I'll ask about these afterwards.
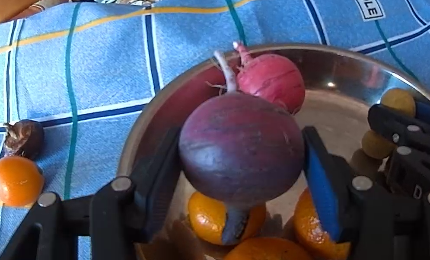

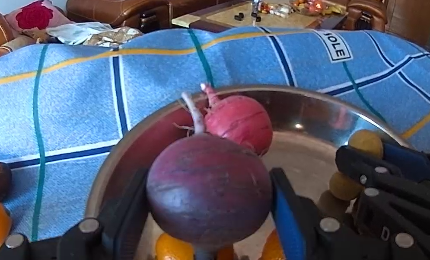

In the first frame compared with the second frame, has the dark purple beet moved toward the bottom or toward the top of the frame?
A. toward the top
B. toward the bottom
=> A. toward the top
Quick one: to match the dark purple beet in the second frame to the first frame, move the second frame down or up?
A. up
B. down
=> A. up
